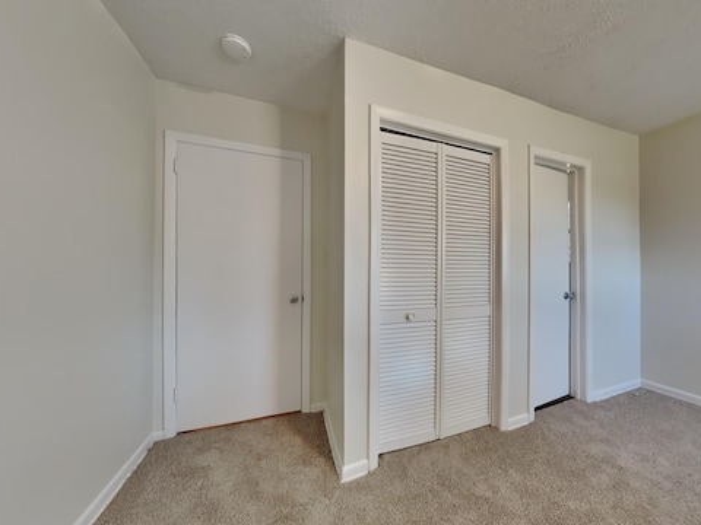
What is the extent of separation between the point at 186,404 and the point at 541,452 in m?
2.19

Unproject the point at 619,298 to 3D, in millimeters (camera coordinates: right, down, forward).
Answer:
(2322, 303, 2275)

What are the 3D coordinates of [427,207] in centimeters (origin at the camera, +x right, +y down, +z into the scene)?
(48, -33, 172)

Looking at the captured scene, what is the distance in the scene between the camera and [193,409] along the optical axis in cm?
204

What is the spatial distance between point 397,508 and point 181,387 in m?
1.50

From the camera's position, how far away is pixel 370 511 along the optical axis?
1.29 metres

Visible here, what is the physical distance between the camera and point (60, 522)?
123cm

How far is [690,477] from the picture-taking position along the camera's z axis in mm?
1312

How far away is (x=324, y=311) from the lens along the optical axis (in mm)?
2253

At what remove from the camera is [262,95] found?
2.08 metres

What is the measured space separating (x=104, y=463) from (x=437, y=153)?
2.30 m

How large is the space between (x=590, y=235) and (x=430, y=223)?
1509 millimetres

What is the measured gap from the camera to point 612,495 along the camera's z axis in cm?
125

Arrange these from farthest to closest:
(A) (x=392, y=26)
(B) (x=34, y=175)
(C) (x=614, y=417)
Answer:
1. (C) (x=614, y=417)
2. (A) (x=392, y=26)
3. (B) (x=34, y=175)

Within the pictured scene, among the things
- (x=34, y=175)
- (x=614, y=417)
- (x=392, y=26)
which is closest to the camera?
(x=34, y=175)

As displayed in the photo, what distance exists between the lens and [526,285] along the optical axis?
193 centimetres

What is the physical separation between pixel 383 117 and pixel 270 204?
1.00 metres

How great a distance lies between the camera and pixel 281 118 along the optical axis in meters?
2.20

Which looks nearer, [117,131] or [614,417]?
[117,131]

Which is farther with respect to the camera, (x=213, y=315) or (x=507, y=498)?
(x=213, y=315)

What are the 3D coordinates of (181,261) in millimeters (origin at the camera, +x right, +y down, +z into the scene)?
(-1044, -7, 2009)

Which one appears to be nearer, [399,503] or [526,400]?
[399,503]

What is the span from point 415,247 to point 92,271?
1.54 meters
